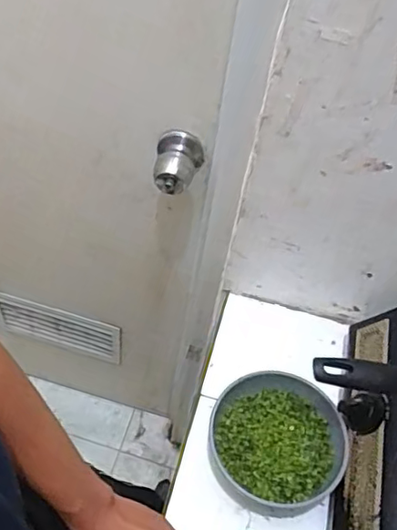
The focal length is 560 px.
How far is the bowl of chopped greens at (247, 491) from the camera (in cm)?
68.2
